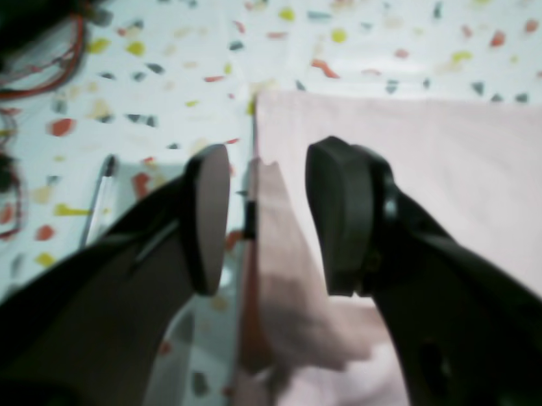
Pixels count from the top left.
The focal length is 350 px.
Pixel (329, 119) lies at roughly 20.4 cm from the camera.
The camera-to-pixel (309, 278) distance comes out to 17.5 cm.
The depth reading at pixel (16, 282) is 18.1 cm.
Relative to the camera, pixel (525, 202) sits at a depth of 18.0 cm.
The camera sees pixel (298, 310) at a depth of 17.0 cm.
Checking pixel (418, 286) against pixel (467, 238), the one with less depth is pixel (418, 286).
